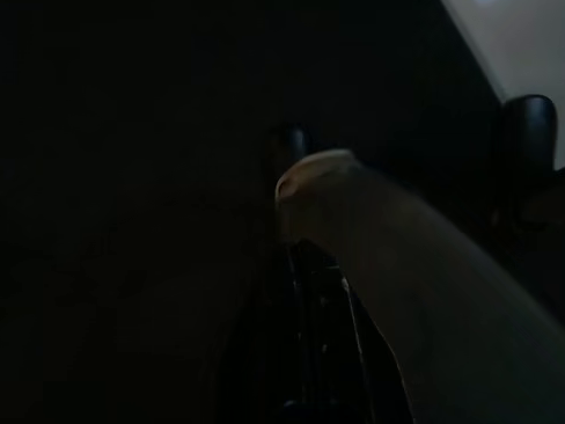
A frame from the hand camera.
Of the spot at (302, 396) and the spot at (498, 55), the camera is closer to the spot at (302, 396).
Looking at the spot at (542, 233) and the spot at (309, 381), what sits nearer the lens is the spot at (309, 381).
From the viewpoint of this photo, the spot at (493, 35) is 58.4 cm away.
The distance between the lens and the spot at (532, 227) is 63.1 cm.
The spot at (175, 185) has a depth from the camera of 62.9 cm.
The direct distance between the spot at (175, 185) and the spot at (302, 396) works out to 58.5 cm.
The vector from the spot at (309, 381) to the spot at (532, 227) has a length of 65.2 cm.
